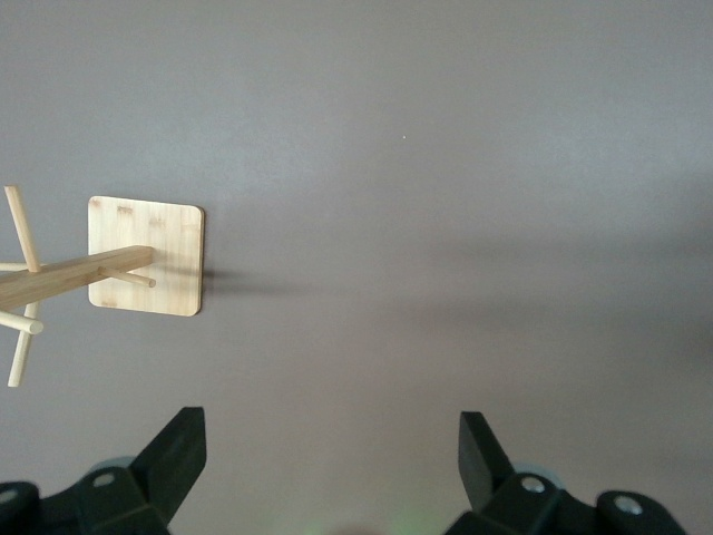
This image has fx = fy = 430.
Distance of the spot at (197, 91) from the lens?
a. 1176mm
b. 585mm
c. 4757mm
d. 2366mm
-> b. 585mm
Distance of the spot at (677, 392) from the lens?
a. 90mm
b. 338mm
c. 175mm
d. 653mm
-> d. 653mm
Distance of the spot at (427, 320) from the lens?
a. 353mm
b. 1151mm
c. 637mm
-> c. 637mm
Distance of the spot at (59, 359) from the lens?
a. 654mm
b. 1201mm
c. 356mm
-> a. 654mm
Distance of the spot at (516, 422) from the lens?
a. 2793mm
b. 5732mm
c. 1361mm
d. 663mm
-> d. 663mm
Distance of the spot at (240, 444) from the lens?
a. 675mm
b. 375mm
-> a. 675mm
